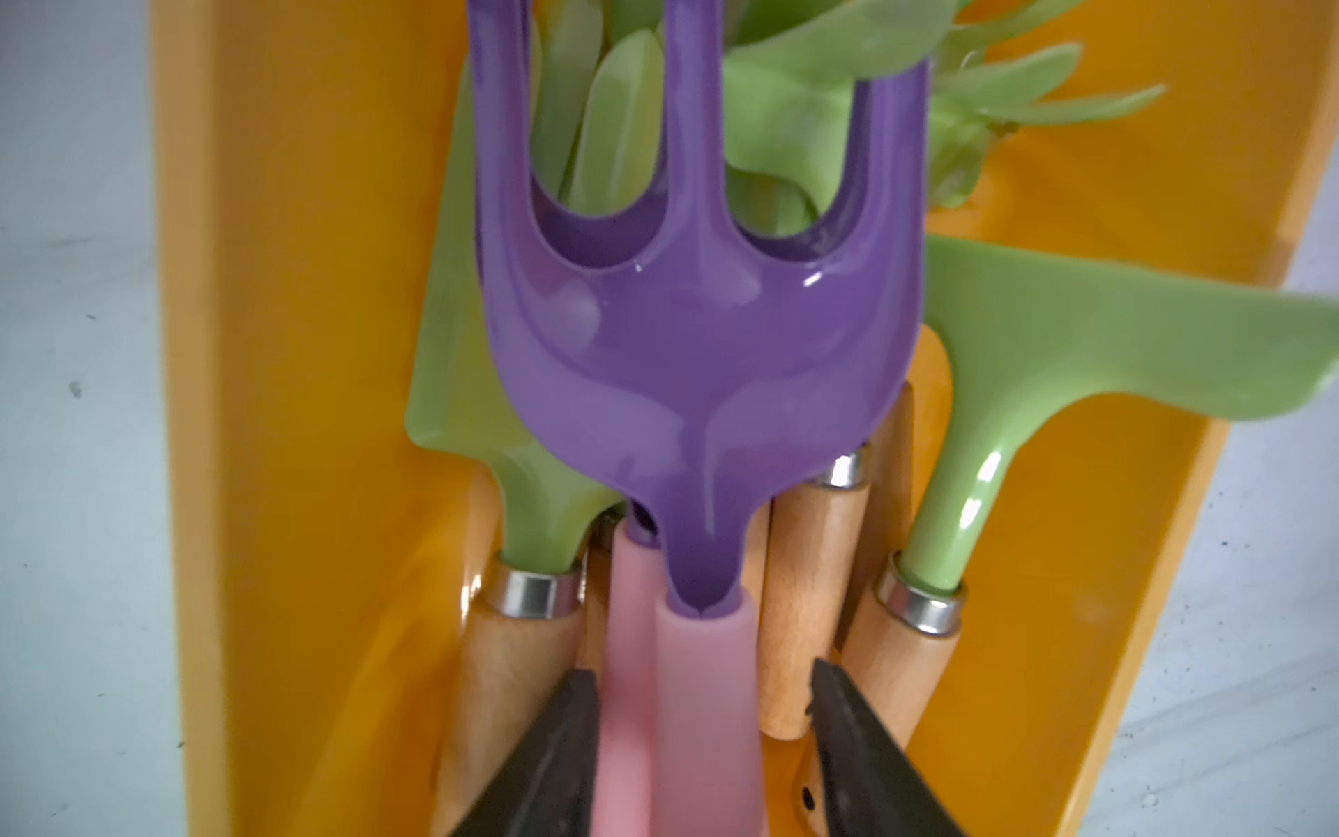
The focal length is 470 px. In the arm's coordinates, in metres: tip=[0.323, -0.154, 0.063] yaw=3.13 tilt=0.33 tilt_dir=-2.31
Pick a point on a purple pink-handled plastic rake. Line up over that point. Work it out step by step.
Purple pink-handled plastic rake: pixel (694, 347)
Going straight down, the gripper lands at: (691, 685)
Offset right in the picture ≈ -0.001 m
Offset up in the picture ≈ 0.065 m
Picture right, in the arm's axes = (cos(yaw), sin(yaw)) = (cos(3.13), sin(3.13)) = (-1.000, 0.012)
Picture up, in the arm's axes = (-sin(yaw), cos(yaw)) = (-0.012, -1.000)
Move = offset right · picture right + offset up · picture up = -0.001 · (-1.000, 0.012) + 0.065 · (-0.012, -1.000) = (0.000, -0.065) m
Target = tip + move = (0.323, -0.154) + (0.000, -0.065) = (0.323, -0.219) m
Distance to move = √(0.000² + (-0.065)²) = 0.065 m
Lined up before the move (within 0.02 m)? 0.065 ≥ 0.02, so no
